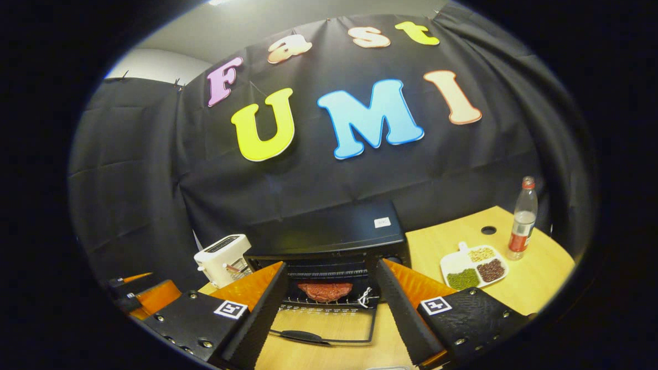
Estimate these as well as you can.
Give the 3D distance separating the point at (x=316, y=166) and the spot at (x=449, y=230). Answer: 20.6 inches
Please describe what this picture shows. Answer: A fisheye view shows a two-fingered gripper in front of a black oven containing reddish food, on a wooden table with a divided plate and a bottle, before a black curtain bearing colorful letters.
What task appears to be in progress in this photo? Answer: The gripper appears to be handling a rack of food at a small black oven.
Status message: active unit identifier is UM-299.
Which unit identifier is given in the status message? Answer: The identifier given is UM-299.
Which sits in front relative to the camera, the spot at (x=449, y=230) or the electric oven at (x=327, y=247)? Answer: The electric oven
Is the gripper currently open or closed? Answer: The gripper is open, with a clear gap between its two fingers.
Is the food at (x=325, y=291) farther from the camera than the point at (x=322, y=252)? Yes or no? Answer: Yes
